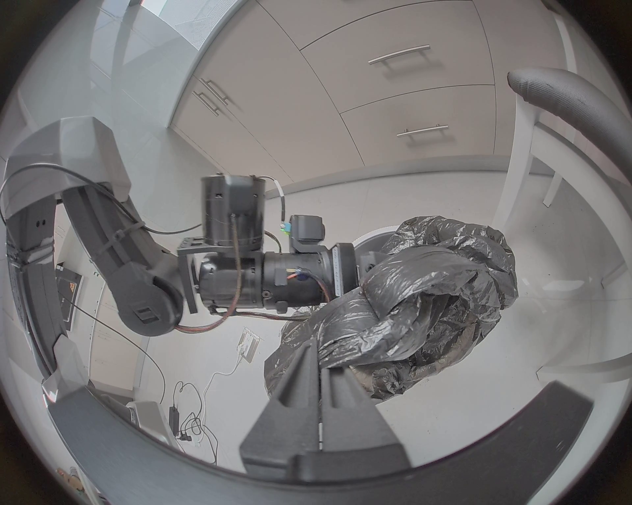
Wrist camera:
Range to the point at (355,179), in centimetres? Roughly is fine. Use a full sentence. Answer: The distance between the lens and the point at (355,179) is 75 cm.
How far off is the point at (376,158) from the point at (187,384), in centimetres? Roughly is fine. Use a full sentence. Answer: As the crow flies, the point at (187,384) to the point at (376,158) is 153 cm.
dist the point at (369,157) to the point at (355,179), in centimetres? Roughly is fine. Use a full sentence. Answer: Going straight from the point at (369,157) to the point at (355,179) covers 19 cm.
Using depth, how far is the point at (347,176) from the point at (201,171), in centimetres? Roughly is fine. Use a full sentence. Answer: Taking depth into account, the point at (347,176) and the point at (201,171) are 81 cm apart.
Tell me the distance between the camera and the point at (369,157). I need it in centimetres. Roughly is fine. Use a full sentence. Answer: As far as I can tell, the point at (369,157) is 55 cm from the camera.
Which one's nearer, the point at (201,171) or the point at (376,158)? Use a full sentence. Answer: Measured from the camera, the closer of the point at (201,171) and the point at (376,158) is the point at (376,158).
